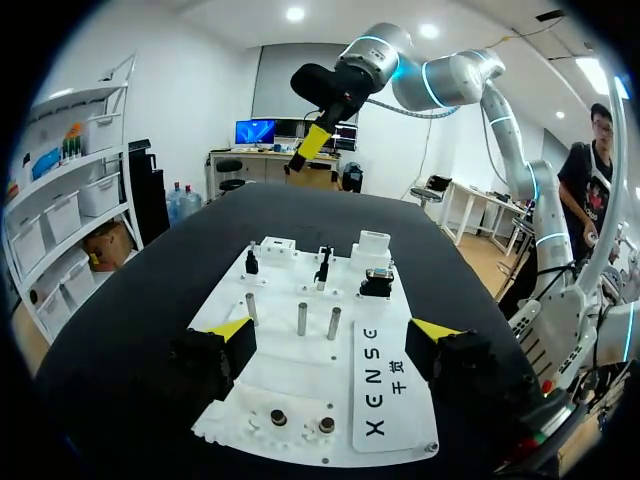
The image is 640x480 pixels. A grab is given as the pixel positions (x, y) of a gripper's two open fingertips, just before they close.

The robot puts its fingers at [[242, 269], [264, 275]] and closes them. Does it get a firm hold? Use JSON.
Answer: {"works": true}

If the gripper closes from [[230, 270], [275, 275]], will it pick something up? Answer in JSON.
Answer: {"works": true}

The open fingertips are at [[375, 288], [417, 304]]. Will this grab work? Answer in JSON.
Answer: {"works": false, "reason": "finger_hits_object"}

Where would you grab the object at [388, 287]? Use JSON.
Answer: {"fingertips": [[356, 280], [394, 304]]}

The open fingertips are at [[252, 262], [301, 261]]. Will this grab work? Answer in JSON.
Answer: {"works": false, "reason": "slips"}

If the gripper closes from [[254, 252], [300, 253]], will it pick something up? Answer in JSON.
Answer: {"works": true}

